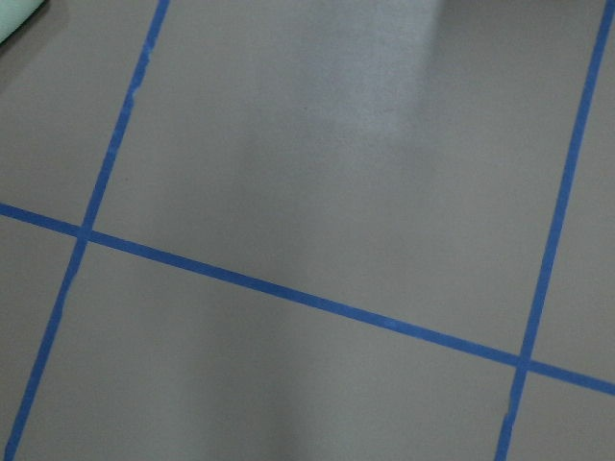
how far is the point at (389, 198) from the point at (257, 390) in real life roughly 8.1 in
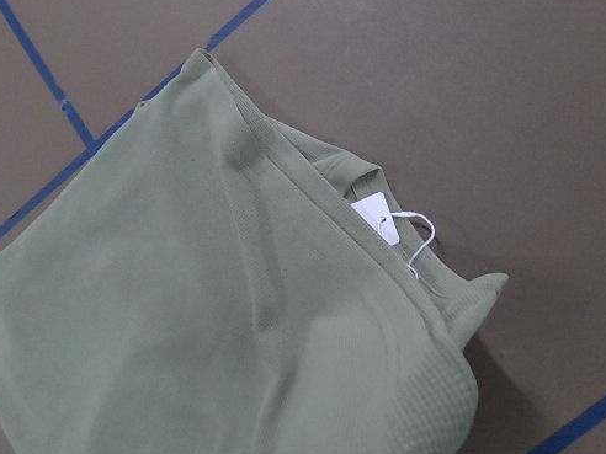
how far is the point at (233, 252) from the point at (351, 145) in real life roughly 4.6 in
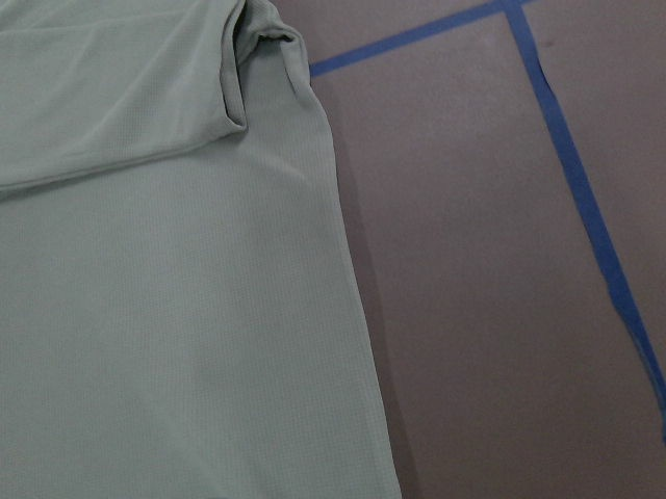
how far is the point at (208, 33) from the point at (522, 72) in real life roughly 8.7 in
